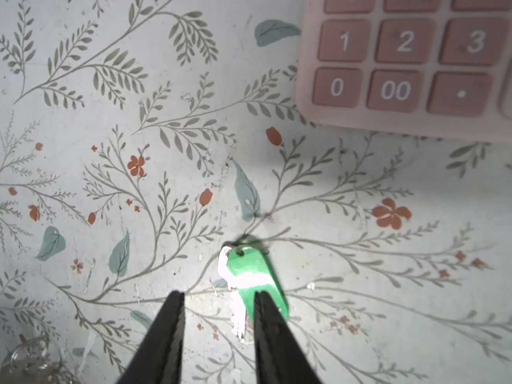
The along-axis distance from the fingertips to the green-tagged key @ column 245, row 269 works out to 37 mm.
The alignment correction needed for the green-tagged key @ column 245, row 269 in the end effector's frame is 15 mm right and 25 mm down.
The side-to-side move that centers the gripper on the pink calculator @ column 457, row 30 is 87 mm right.
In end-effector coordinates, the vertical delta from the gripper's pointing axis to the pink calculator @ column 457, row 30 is 82 mm up.
